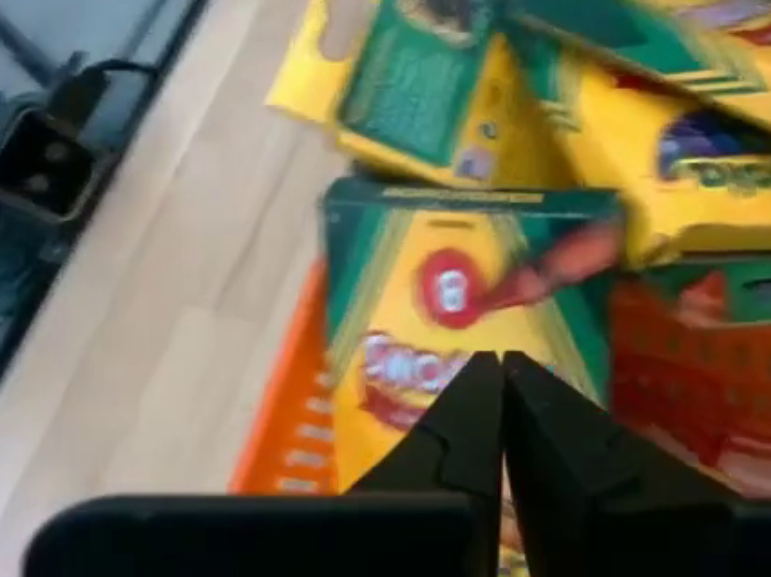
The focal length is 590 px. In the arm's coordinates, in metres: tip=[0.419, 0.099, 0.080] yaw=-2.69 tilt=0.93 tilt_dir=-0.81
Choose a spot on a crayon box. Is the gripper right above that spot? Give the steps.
Crayon box: pixel (456, 315)
Spot straight below the gripper: (577, 456)
Offset right in the picture ~ -0.007 m
Offset up in the picture ~ 0.012 m
Picture right, in the arm's axes = (cos(yaw), sin(yaw)) = (cos(-2.69), sin(-2.69)) = (-0.900, -0.436)
Picture up, in the arm's axes = (-sin(yaw), cos(yaw)) = (0.436, -0.900)
Move = offset right * picture right + offset up * picture up = -0.007 * (-0.900, -0.436) + 0.012 * (0.436, -0.900) = (0.012, -0.008) m
New position = tip + move = (0.419, 0.099) + (0.012, -0.008) = (0.431, 0.091) m
Length of the move = sqrt(0.012**2 + (-0.008)**2) = 0.014 m
Lined up (within 0.02 m)? 0.014 < 0.02, so yes
